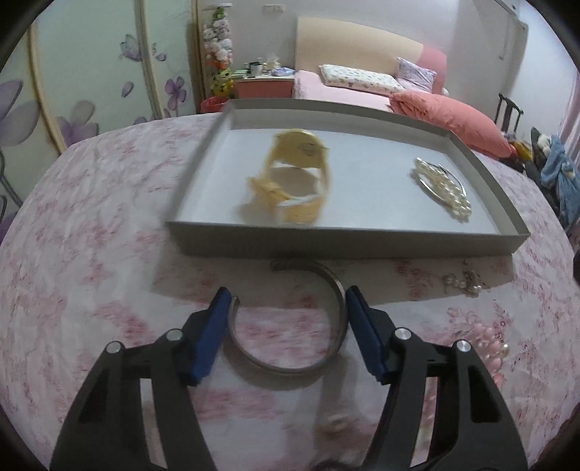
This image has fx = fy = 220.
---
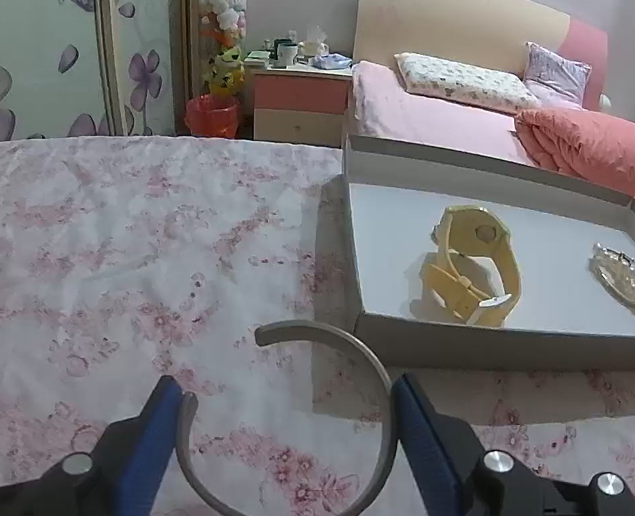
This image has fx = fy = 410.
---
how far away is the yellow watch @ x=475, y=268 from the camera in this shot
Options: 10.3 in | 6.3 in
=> 10.3 in
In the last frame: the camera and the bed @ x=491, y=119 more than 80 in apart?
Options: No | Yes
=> No
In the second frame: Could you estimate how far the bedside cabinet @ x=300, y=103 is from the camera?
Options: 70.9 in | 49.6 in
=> 70.9 in
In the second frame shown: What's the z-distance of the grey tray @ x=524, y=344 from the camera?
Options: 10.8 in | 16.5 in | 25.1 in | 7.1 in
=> 7.1 in
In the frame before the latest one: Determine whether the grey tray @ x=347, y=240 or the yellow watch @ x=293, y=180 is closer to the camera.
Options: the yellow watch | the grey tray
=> the grey tray
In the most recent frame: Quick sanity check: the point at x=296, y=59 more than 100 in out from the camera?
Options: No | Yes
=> No
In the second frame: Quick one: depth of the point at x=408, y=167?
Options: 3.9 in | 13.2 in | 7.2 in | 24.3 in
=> 13.2 in
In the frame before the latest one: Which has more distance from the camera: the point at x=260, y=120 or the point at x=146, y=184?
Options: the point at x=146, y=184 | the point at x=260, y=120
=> the point at x=260, y=120
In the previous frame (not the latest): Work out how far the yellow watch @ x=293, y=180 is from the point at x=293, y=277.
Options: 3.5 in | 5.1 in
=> 3.5 in
